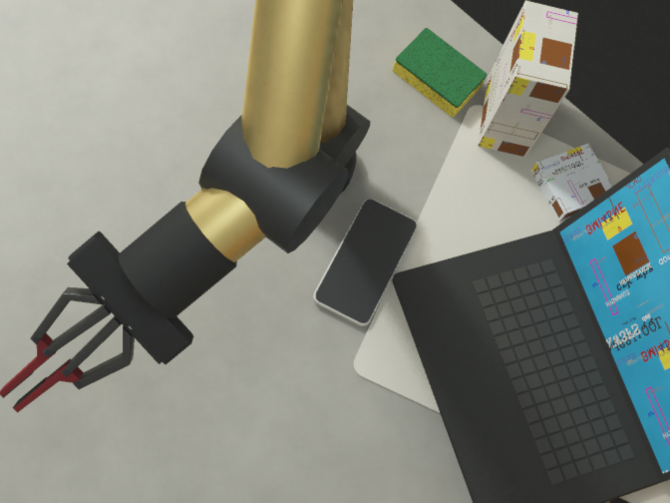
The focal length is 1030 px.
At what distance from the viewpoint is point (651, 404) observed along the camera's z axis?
122.7 cm

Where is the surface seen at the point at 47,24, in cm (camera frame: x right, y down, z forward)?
(-38.0, -30.0, 136.9)

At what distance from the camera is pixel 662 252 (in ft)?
3.910

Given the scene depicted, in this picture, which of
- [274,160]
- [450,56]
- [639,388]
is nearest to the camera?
[274,160]

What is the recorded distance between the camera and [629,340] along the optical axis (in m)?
1.245

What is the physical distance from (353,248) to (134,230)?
27.2 cm

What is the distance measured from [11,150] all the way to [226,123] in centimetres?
27.2

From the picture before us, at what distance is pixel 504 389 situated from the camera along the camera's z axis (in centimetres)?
124.6

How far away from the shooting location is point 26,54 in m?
1.349

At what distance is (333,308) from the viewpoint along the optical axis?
126.1cm

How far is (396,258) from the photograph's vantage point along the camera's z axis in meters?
1.296

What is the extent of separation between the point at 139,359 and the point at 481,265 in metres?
0.437

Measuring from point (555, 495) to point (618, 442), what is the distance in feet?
0.342

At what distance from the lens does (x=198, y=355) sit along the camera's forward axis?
1231mm

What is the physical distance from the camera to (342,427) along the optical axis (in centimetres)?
122.0

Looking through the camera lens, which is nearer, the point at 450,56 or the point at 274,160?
the point at 274,160

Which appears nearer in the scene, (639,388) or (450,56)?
(639,388)

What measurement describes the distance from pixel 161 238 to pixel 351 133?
40.4 centimetres

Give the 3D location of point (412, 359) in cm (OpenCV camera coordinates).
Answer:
(9.4, 13.2, 125.9)

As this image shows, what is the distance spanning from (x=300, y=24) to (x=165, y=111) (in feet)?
1.988

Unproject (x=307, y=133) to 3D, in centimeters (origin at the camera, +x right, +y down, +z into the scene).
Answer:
(-2.2, -9.4, 82.3)

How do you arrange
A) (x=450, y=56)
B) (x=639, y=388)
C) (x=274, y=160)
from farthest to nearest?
(x=450, y=56), (x=639, y=388), (x=274, y=160)
